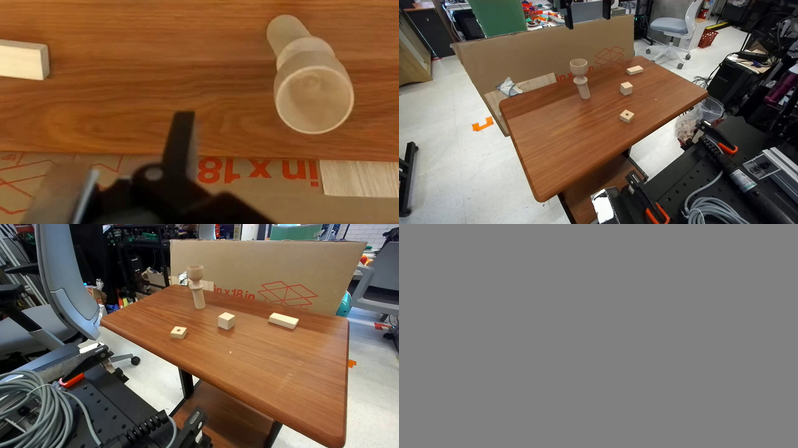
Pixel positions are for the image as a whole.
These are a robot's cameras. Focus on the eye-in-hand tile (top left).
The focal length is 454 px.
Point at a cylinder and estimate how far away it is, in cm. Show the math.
Location: (285, 30)
Edge pixels: (268, 41), (301, 22)
Apparent size = sqrt((301 - 268)**2 + (41 - 22)**2) = 38 px
True size ~ 3.0 cm
Depth = focal length * true size / apparent size = 454 * 3.0 / 38 = 35.8 cm
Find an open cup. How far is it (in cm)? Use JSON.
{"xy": [313, 100], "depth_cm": 28.6}
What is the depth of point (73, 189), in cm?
10.5
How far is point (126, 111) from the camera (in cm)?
42.7
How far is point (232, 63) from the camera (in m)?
0.400
